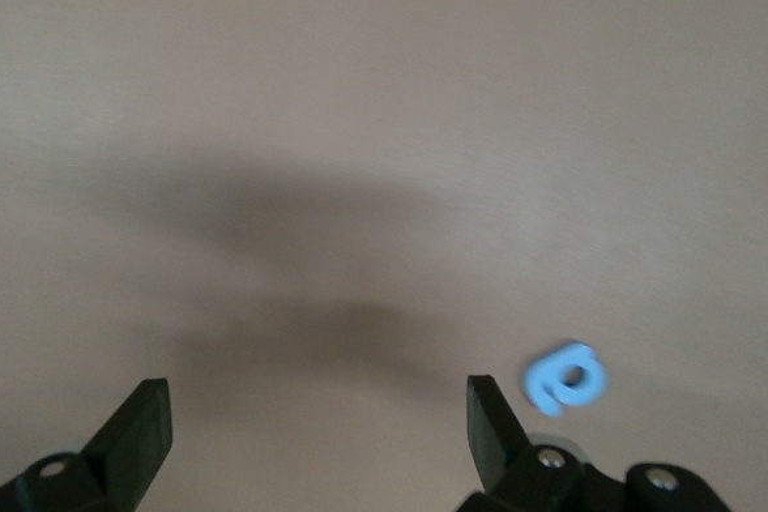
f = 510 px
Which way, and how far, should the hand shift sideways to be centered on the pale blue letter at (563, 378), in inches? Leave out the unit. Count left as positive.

-4

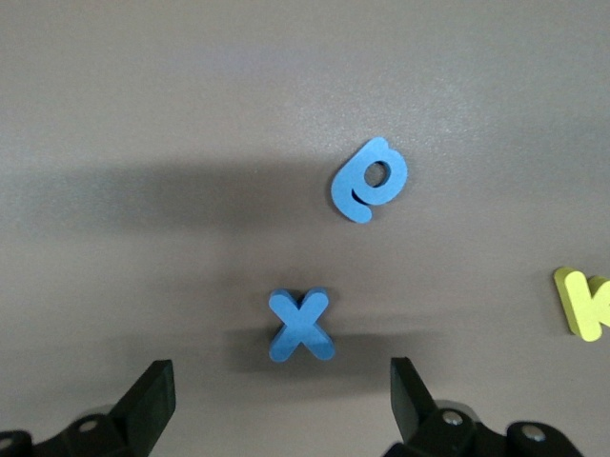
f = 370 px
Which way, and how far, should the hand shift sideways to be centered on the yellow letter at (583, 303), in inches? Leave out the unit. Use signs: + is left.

-5

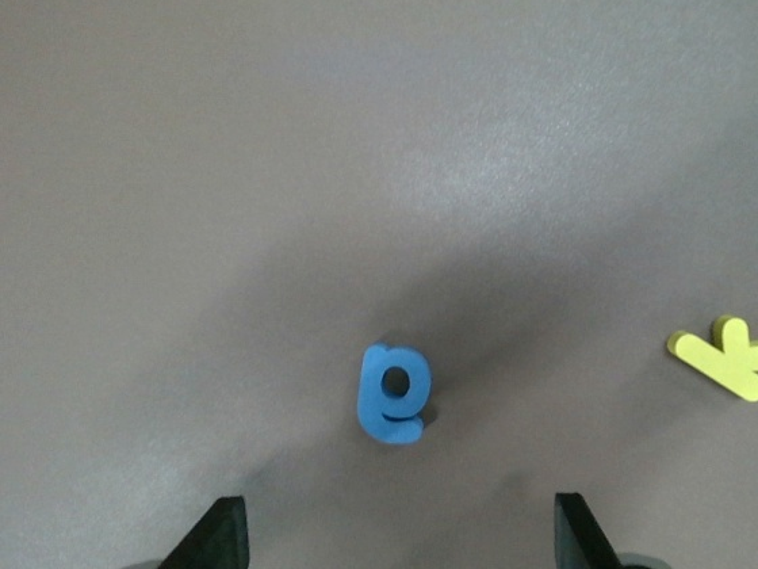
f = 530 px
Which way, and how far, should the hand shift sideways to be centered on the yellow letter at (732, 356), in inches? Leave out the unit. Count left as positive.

-4

